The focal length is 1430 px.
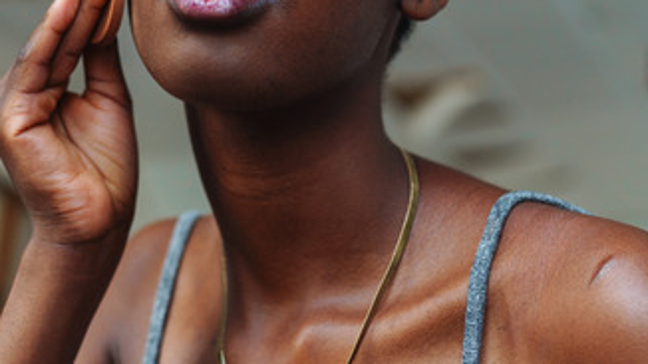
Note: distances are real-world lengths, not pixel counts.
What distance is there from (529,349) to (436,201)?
0.47ft

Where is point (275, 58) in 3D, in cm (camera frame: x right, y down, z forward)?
(-3, -7, 81)

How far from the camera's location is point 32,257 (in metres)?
0.88

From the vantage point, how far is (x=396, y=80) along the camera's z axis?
6.29 m

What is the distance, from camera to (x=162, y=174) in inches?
299

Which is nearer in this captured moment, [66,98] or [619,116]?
[66,98]

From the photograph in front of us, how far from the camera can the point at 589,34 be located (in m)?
5.70

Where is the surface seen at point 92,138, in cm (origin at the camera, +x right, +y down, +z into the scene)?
(-15, -3, 91)

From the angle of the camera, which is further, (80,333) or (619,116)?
(619,116)

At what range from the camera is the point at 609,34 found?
5.72 meters

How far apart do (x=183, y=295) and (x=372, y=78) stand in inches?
9.1

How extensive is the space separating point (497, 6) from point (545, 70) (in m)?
0.77

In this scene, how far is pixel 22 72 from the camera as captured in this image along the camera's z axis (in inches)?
35.5

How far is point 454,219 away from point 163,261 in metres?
0.26

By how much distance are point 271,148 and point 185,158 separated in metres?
6.20

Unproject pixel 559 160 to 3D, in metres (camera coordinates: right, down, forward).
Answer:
(1.16, -0.11, 7.23)

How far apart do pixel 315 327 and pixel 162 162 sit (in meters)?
6.61

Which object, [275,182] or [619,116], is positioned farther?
[619,116]

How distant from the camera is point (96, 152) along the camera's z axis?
908 mm

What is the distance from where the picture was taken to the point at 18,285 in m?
0.89

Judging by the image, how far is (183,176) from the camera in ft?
24.1
